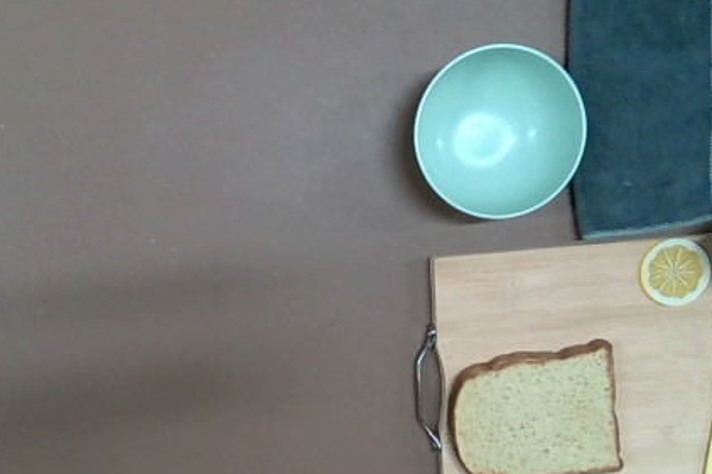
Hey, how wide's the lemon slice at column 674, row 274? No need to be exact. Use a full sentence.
For the lemon slice at column 674, row 274, the width is 0.06 meters.

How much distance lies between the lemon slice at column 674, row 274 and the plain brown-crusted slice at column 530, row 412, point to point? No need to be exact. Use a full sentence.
The distance separating the lemon slice at column 674, row 274 and the plain brown-crusted slice at column 530, row 412 is roughly 0.17 meters.

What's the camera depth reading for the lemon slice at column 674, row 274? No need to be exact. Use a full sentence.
The lemon slice at column 674, row 274 is at a depth of 0.55 meters.

